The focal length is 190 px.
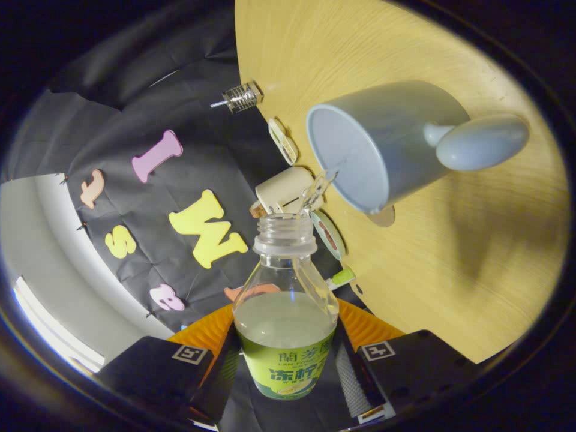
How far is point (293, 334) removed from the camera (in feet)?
0.256

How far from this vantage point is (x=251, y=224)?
2.611 ft

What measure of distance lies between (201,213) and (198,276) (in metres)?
0.355

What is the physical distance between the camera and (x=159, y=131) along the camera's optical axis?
2.113ft

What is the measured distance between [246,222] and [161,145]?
0.569 meters

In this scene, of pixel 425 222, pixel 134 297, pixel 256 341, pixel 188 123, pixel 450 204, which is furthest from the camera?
pixel 134 297

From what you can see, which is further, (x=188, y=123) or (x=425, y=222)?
(x=188, y=123)

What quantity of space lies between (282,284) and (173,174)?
2.703 ft

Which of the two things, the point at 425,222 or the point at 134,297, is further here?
the point at 134,297

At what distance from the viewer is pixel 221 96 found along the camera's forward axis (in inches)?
24.36

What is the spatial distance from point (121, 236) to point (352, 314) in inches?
43.03

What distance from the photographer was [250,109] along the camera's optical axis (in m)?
0.652

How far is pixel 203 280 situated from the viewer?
826 millimetres

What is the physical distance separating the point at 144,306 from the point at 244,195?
109.0cm

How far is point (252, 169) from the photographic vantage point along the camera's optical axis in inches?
28.72

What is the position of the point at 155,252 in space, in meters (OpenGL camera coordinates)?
(-0.652, -0.201, -0.768)

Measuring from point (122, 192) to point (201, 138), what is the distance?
0.534 meters

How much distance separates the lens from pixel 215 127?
0.666 m

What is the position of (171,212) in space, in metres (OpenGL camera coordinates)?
(-0.509, 0.019, -0.740)

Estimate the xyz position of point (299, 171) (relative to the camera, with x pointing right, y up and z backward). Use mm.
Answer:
(29, 126, -465)

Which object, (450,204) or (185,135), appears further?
(185,135)

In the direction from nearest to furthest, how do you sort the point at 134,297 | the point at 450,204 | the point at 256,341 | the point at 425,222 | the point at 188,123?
the point at 256,341 < the point at 450,204 < the point at 425,222 < the point at 188,123 < the point at 134,297

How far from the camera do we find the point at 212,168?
0.716 metres
